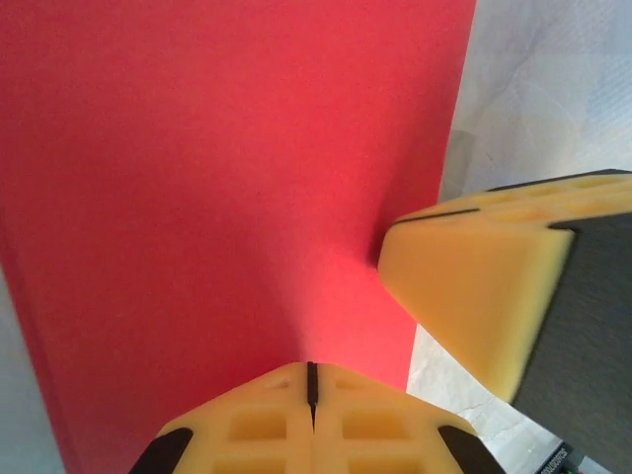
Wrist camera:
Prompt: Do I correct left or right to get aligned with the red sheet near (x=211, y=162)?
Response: Left

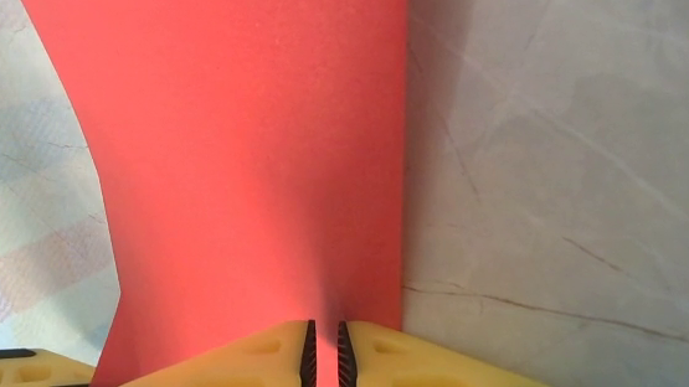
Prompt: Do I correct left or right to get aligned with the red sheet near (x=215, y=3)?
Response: Left

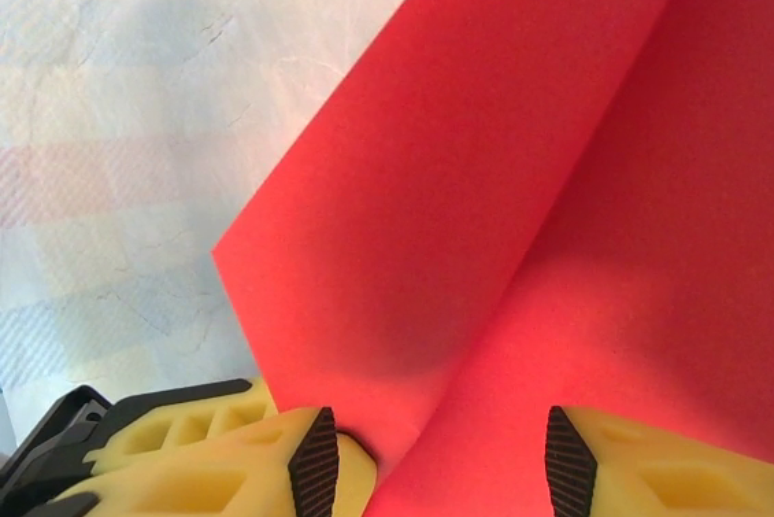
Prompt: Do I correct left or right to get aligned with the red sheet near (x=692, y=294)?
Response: Right

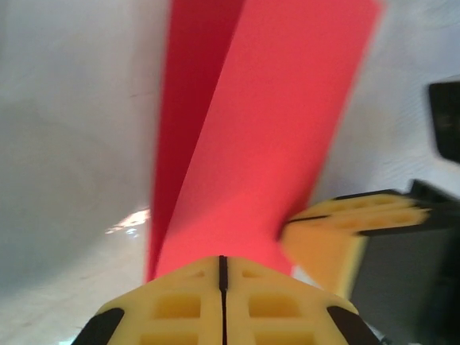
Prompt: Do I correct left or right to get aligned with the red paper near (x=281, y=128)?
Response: Right

